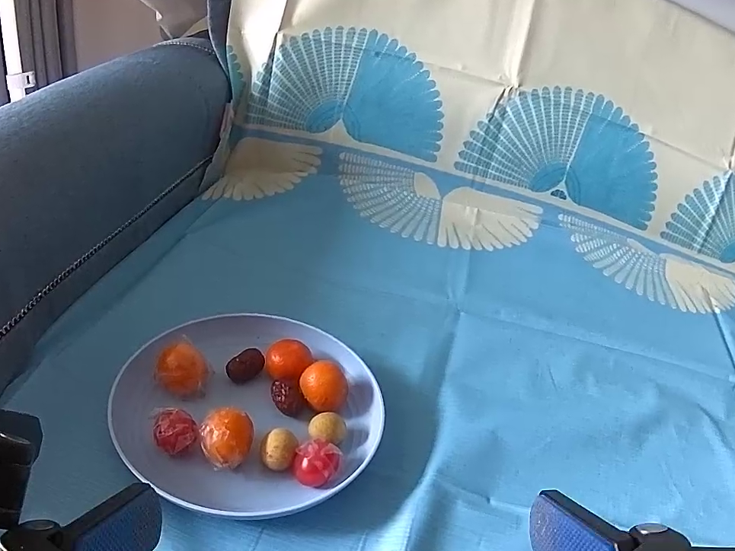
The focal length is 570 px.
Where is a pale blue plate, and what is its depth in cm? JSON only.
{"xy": [247, 492], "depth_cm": 35.8}
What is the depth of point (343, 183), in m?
0.701
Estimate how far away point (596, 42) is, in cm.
57.7
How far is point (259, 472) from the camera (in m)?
0.372
